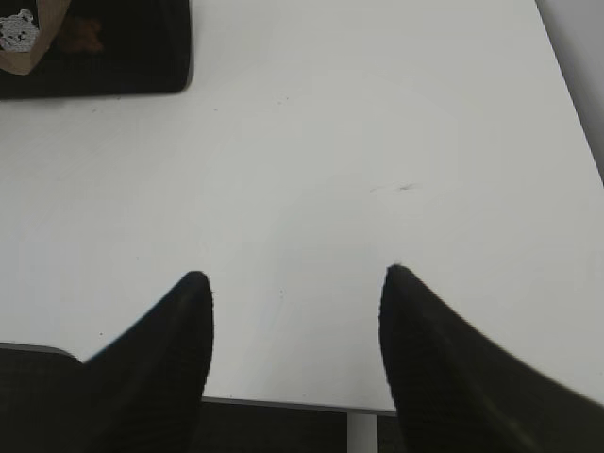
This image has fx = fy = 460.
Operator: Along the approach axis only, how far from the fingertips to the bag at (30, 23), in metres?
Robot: 0.318
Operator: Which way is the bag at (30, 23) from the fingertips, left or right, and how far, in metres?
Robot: 0.215 left
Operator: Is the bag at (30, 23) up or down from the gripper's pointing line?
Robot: up
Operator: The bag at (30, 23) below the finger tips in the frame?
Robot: no
